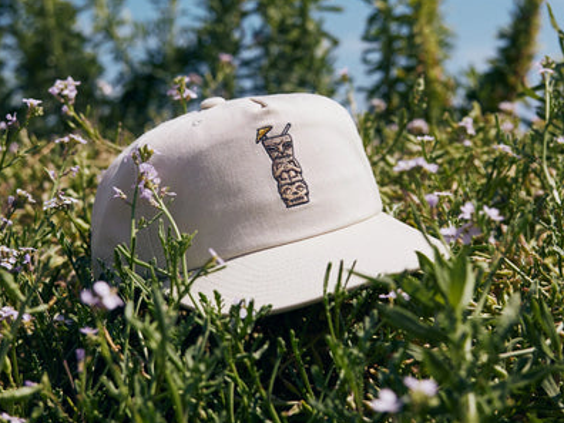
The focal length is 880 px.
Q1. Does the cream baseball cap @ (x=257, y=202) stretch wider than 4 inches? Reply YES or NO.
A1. YES

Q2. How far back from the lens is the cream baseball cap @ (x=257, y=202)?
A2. 25.3 inches

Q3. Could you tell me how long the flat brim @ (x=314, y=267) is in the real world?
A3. 6.8 inches

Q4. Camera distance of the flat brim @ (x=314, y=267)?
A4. 23.7 inches

